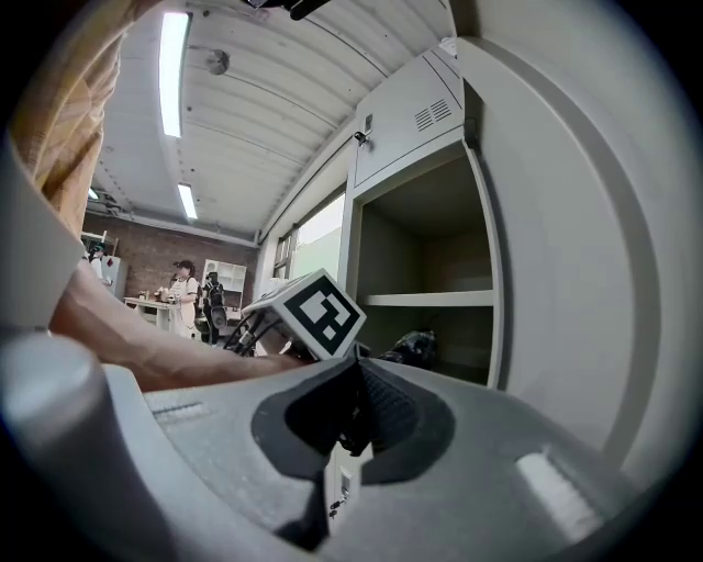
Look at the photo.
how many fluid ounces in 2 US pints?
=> 32 fluid ounces
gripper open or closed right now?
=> The jaws look closed or nearly closed, with their tips together.
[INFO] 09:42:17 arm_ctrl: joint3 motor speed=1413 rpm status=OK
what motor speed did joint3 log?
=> 1413 rpm
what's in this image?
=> A fisheye view over a gripper shows a cube with a black-and-white marker, an arm, an open grey cabinet with a shelf, and people working in the background.
Check whether the distance from the camera to the point at [413, 347] exceeds 0.1m. Reply YES or NO.
=> YES
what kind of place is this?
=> It's an indoor workroom with a white ribbed ceiling, a brick wall and strip lights.
